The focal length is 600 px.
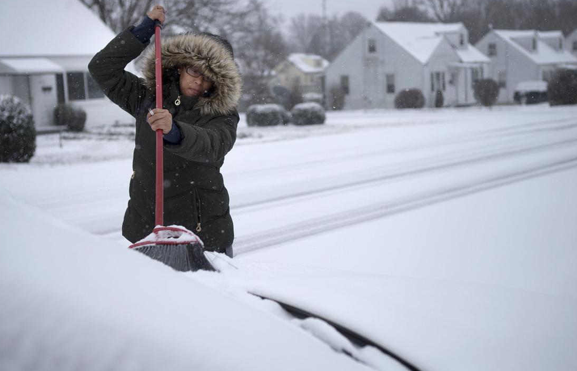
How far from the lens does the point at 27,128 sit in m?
13.4

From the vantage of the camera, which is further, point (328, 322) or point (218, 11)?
point (218, 11)

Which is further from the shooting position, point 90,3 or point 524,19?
point 524,19

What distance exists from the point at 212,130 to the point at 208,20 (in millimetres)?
23399

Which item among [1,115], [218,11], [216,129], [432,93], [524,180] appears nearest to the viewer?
[216,129]

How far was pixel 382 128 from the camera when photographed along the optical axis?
71.5 feet

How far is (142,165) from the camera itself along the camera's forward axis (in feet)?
10.1

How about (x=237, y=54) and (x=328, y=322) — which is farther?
(x=237, y=54)

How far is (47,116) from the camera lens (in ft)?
74.7

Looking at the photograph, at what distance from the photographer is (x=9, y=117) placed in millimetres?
13106

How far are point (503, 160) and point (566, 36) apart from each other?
49.0 meters

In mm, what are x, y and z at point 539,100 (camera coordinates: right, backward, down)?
(16536, -39483, -5595)

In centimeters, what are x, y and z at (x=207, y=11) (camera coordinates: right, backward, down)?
(-345, -2532, -737)

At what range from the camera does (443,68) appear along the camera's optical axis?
39.1 m

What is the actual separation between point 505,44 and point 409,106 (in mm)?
15332

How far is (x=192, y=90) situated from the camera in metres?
3.14

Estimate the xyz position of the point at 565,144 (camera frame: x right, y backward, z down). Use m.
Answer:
(6.59, -14.31, -0.97)

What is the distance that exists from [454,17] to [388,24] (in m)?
9.74

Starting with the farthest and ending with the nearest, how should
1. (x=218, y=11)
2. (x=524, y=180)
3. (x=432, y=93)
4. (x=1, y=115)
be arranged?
(x=432, y=93)
(x=218, y=11)
(x=1, y=115)
(x=524, y=180)

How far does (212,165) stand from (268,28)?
26.8 metres

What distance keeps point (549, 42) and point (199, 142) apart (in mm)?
53753

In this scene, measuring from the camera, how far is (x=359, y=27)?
50.4 meters

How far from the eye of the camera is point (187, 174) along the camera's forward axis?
3.06 metres
